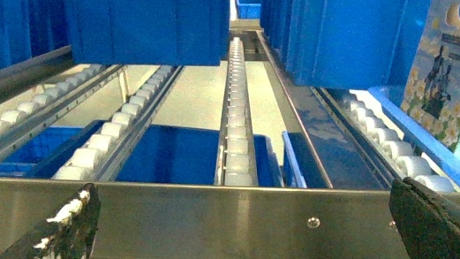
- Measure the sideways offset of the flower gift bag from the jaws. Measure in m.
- 0.206 m to the right
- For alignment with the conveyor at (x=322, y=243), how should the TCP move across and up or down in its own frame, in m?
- 0.065 m to the right, 0.140 m down
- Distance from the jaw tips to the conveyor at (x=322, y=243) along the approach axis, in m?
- 0.099 m
